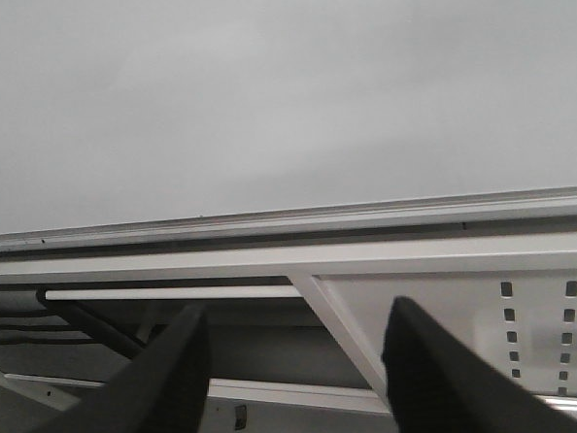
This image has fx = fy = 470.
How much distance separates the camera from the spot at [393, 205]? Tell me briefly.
Maybe 269 millimeters.
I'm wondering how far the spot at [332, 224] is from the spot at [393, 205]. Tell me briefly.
I'd say 40 millimeters.
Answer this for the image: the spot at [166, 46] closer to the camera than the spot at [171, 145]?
Yes.
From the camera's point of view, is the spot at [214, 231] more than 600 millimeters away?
No.
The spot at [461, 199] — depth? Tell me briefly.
255 millimeters.
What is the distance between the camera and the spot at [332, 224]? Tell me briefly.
I'd estimate 289 millimeters.
